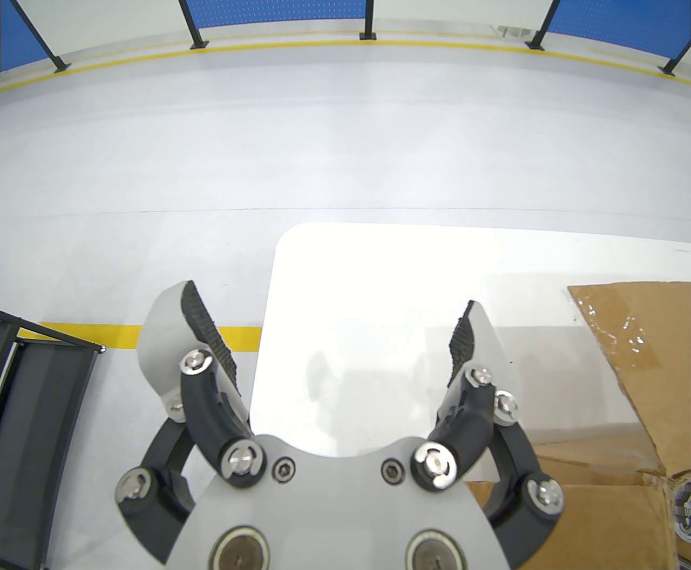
Say which is more distant from the camera: the surface at (x=393, y=104) or the surface at (x=272, y=241).
The surface at (x=393, y=104).
distance from the surface at (x=272, y=241) to the surface at (x=383, y=98)?
4.2 feet.
Check which of the surface at (x=431, y=86) and the surface at (x=512, y=49) is farther from the camera.
The surface at (x=512, y=49).
How much distance separates the camera from the surface at (x=383, y=98)?
5.4 feet.
Can you tell how far the surface at (x=598, y=152) is from the camera?
4.7 feet.
What depth does the camera see the surface at (x=131, y=409) at?
2.9 feet.
